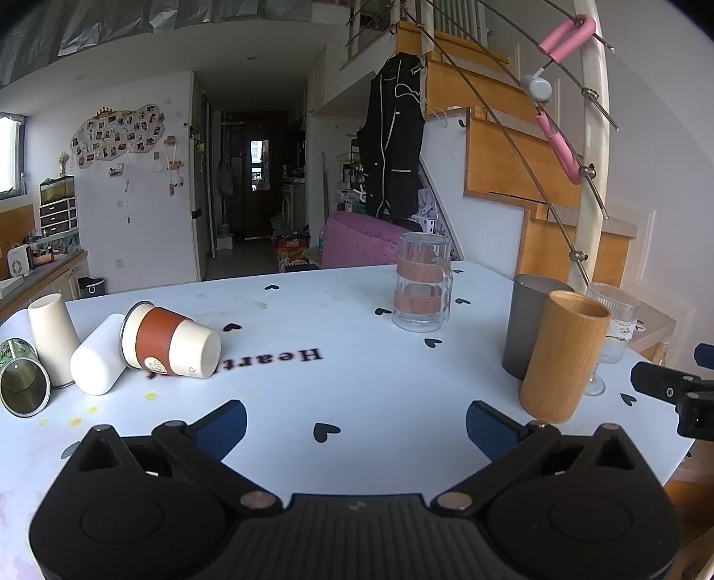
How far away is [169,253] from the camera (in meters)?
2.518

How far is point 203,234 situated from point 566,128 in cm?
312.7

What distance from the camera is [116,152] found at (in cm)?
198.4

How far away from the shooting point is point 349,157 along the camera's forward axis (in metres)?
2.120

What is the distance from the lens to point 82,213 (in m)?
2.063

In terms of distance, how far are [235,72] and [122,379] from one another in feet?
10.029

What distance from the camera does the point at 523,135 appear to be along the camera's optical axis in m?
0.770

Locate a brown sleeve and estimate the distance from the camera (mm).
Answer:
(164, 342), 308 mm

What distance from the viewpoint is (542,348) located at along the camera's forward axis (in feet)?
0.924

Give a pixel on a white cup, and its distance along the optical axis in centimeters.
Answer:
(96, 357), 27.8 centimeters

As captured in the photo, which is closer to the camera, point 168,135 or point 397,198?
point 397,198

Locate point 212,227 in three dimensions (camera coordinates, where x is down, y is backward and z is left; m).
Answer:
(-1.162, -3.570, 1.716)

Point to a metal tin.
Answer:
[22, 383]

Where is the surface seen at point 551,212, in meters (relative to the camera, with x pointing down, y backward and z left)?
(-0.232, -0.572, -0.400)

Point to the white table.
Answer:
(357, 383)

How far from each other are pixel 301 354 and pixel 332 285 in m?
0.256

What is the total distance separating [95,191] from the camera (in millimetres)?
2043

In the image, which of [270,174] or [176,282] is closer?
[176,282]

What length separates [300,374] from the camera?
14.27 inches

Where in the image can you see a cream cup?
[48,335]

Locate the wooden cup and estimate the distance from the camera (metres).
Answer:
(562, 357), 0.260 metres

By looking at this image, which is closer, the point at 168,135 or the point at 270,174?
the point at 168,135

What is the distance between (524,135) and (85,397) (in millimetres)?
1138
